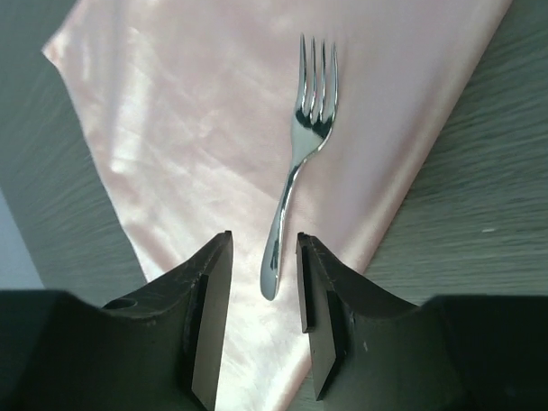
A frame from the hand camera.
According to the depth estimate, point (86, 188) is 0.37 metres from the camera.
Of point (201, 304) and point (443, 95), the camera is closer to point (201, 304).
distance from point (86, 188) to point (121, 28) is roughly 0.18 metres
